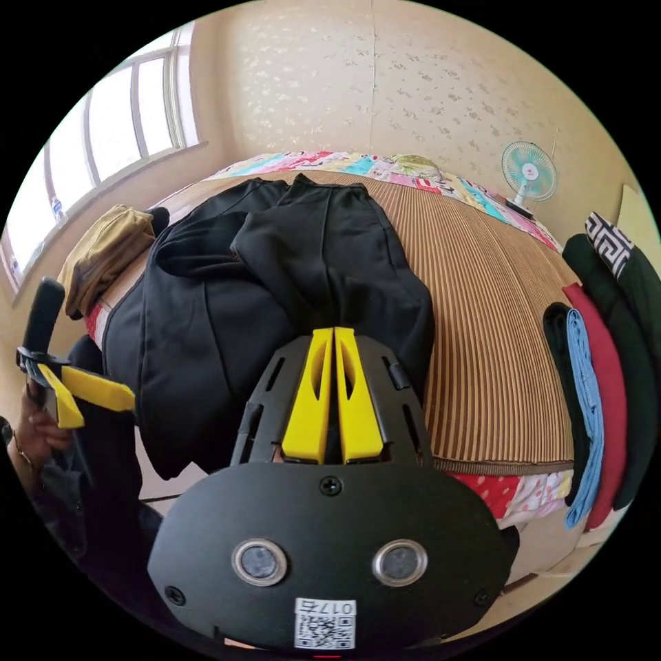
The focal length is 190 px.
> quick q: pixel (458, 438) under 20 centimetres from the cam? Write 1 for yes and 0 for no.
1
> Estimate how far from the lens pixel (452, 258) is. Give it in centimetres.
About 29.3 centimetres from the camera.
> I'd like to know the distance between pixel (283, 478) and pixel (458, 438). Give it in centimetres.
Just about 16.3 centimetres.
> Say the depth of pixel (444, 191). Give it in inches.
24.3 inches from the camera.
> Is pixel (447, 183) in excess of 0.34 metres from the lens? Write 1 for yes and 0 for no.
1
